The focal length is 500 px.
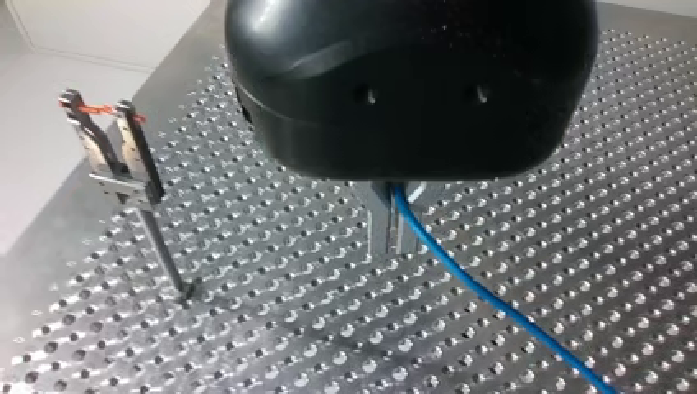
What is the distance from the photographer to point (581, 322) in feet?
1.155

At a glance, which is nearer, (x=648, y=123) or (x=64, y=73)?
(x=648, y=123)

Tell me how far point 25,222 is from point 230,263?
112.8 cm

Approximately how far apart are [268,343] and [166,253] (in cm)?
8.8

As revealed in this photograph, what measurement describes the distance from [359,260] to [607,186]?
0.233m

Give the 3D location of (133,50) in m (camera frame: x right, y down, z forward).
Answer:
(-0.665, -0.481, 1.526)

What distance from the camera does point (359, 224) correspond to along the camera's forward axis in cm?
39.8

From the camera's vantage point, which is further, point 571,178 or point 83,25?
point 83,25

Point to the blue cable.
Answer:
[485,296]

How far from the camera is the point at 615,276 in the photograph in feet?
1.240

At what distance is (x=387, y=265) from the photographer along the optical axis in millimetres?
376

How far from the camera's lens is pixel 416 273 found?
37.4 cm

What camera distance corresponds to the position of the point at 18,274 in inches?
13.89

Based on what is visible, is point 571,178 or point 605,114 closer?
point 571,178

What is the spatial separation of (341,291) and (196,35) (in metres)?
0.352

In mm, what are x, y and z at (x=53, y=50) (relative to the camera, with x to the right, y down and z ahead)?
(-961, -508, 1609)

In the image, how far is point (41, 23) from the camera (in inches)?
60.14

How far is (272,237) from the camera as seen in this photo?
38.4 centimetres
